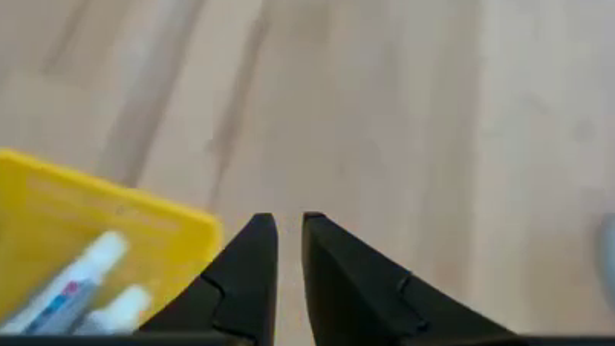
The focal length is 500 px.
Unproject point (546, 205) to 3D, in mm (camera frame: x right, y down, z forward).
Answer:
(187, 25, 422)

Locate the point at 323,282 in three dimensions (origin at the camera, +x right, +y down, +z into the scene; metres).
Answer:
(0.003, 0.019, 0.090)

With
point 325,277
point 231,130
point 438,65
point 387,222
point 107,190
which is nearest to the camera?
point 325,277

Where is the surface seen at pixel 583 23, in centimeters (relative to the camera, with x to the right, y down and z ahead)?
(27.4, -15.0, 52.7)

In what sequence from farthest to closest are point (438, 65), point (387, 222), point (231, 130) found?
point (438, 65), point (387, 222), point (231, 130)

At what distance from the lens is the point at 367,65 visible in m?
0.386

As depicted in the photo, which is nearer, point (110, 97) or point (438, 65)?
point (110, 97)

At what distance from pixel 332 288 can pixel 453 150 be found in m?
0.332

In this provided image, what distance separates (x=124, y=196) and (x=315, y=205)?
0.141 m

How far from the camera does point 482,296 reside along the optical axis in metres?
0.365

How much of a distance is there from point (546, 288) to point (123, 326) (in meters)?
0.308

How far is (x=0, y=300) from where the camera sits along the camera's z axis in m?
0.229

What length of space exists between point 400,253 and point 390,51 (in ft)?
0.525

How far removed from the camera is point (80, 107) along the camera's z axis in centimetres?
27.7

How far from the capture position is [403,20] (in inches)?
16.45

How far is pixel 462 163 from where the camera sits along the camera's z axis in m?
0.397

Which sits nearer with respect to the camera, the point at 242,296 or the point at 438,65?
the point at 242,296

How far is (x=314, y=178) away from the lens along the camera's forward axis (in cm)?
33.4

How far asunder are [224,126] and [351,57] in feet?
0.402

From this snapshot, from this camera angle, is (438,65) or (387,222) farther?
(438,65)

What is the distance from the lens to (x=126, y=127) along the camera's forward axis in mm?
287

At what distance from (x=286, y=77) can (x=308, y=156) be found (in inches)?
2.35

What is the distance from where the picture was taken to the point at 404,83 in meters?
0.397
